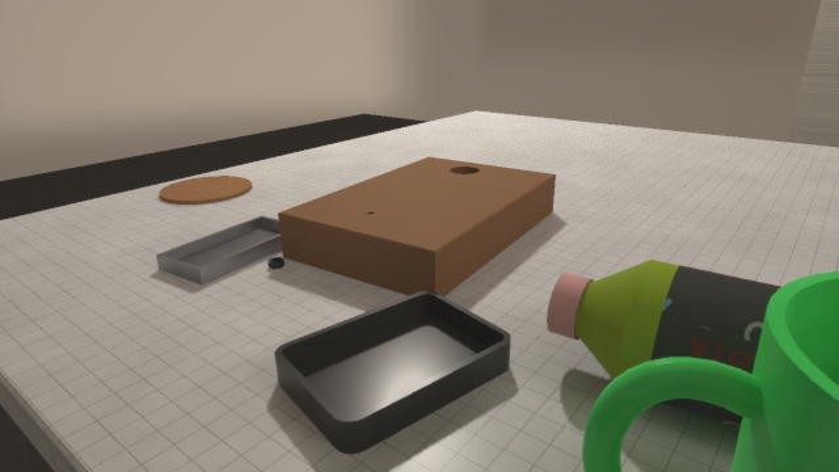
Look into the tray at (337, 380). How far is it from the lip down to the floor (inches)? 0.5 inches
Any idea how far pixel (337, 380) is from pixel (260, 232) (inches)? 8.4 inches
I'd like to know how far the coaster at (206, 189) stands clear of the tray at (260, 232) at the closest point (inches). 3.8 inches
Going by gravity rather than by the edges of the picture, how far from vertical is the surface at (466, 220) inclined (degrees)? 89°
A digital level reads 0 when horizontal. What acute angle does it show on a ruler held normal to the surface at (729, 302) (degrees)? 65°
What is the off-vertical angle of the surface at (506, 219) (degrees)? 0°
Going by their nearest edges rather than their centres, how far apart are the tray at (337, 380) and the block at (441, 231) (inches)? 0.6 inches
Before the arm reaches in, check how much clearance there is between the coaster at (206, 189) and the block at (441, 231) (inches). 5.9 inches
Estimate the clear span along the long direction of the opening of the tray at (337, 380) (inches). 3.6 inches
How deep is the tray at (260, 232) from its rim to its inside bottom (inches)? 0.3 inches
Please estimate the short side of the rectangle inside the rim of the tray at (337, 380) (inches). 2.4 inches
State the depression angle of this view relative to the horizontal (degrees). 22°
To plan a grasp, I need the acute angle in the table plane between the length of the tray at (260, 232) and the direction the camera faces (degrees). 33°
